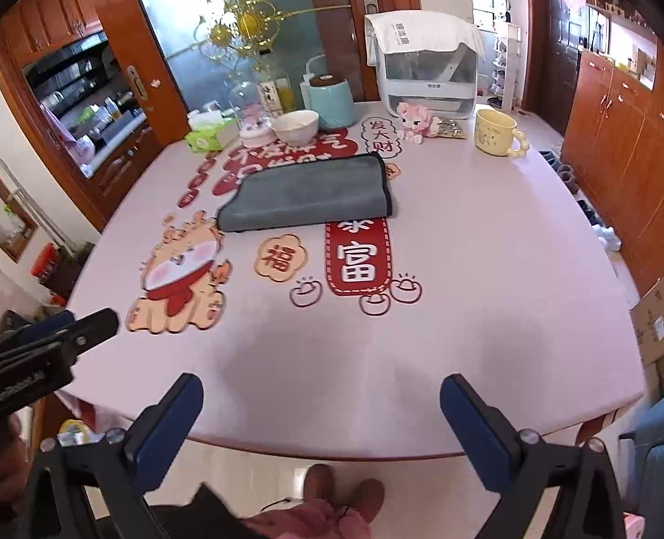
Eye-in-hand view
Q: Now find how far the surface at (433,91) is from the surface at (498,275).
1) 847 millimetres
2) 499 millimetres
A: 2
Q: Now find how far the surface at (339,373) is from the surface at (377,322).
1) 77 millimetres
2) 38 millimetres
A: 1
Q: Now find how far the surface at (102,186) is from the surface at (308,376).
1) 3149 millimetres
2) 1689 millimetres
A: 2
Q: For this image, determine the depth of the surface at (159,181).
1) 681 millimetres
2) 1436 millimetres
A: 1
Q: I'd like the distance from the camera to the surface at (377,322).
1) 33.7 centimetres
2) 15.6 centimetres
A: 1
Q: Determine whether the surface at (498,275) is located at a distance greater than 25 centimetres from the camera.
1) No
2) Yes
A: 2
